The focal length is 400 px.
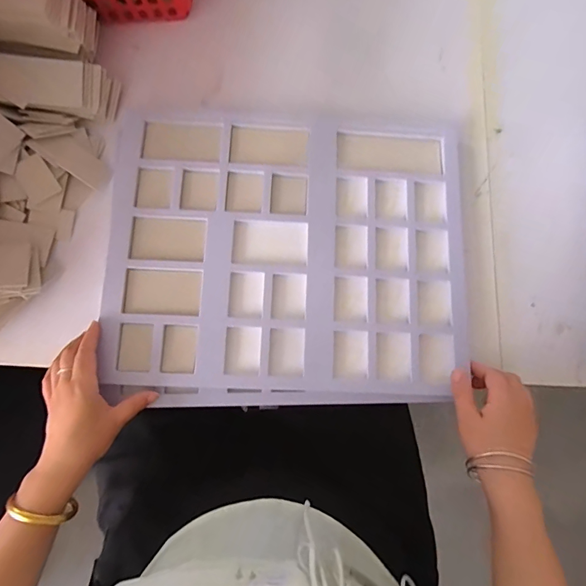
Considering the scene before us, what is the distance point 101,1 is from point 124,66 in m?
0.075

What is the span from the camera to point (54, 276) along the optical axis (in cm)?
47.7

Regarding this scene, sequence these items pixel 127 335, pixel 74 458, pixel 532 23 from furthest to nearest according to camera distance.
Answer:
pixel 532 23 → pixel 127 335 → pixel 74 458

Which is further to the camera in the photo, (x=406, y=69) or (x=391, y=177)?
(x=406, y=69)

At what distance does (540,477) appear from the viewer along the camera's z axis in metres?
1.236

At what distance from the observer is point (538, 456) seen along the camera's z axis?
1237 millimetres

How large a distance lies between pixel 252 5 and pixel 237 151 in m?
0.230

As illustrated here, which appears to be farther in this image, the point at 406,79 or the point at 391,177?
the point at 406,79

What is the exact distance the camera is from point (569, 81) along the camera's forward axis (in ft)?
1.886

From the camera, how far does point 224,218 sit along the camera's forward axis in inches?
19.14

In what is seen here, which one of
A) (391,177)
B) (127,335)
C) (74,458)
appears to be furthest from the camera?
(391,177)

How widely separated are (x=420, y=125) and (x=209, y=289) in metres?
0.354

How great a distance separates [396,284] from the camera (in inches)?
18.95

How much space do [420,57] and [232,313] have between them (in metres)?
0.458

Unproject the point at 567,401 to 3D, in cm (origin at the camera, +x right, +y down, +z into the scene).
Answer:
(79.3, 31.3, 116.1)

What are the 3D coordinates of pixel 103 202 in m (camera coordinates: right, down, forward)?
(-0.239, -0.114, 0.504)

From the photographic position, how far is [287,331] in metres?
0.464

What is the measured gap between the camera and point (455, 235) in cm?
49.9

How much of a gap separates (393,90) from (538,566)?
1.862 ft

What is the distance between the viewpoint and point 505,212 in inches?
20.90

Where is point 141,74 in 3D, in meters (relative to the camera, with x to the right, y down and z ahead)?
(-0.203, -0.293, 0.534)

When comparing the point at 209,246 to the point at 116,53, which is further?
the point at 116,53

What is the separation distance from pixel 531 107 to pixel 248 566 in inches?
27.27
